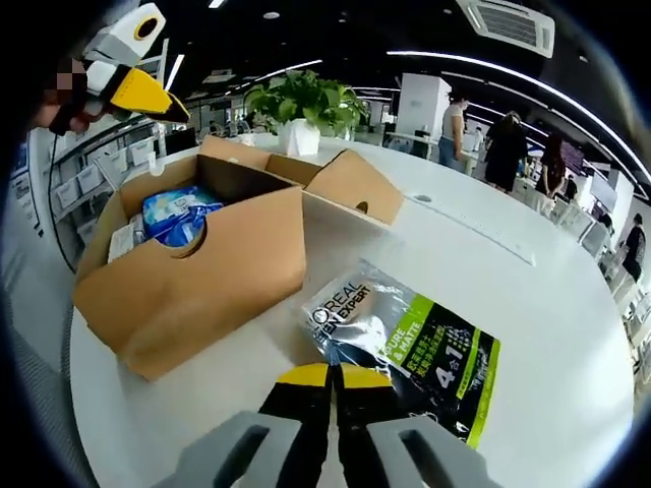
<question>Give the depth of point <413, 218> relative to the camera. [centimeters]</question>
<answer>about 31.6 centimeters</answer>
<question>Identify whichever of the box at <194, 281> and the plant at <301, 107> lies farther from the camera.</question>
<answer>the plant</answer>
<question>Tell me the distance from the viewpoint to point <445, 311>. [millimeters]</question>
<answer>about 163 millimeters</answer>
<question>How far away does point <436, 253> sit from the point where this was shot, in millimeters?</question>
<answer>about 242 millimeters</answer>
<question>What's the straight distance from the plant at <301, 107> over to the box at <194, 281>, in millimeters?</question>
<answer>about 608 millimeters</answer>
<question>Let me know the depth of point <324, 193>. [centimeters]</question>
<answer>about 14.2 centimeters</answer>
